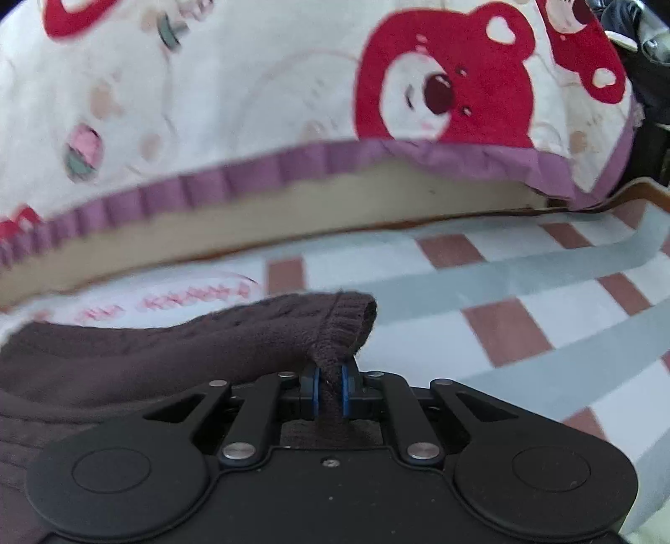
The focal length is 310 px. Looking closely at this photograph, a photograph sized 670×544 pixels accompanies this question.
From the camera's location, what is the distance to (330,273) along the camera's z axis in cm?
32.9

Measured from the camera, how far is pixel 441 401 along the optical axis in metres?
0.080

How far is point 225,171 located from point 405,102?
200 mm

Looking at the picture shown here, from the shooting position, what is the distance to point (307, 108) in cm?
27.6

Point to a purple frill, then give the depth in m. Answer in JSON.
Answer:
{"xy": [304, 162], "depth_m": 0.316}

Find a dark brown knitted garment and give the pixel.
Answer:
[126, 352]

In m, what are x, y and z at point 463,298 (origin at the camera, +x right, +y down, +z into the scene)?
(0.124, 0.007, 0.283)

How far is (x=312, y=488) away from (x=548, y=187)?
320mm

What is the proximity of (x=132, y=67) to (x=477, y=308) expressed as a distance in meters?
0.432

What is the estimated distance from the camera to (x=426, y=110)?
0.263 meters

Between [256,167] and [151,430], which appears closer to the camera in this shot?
[151,430]

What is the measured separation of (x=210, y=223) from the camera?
35.3 cm

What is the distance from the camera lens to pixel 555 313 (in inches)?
9.93

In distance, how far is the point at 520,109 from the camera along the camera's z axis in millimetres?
231

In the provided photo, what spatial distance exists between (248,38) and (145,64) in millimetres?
113

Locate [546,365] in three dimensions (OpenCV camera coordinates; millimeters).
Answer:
(178, 62, 214)

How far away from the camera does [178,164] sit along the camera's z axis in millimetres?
294

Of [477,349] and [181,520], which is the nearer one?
[181,520]

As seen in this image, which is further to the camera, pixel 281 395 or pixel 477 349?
pixel 477 349
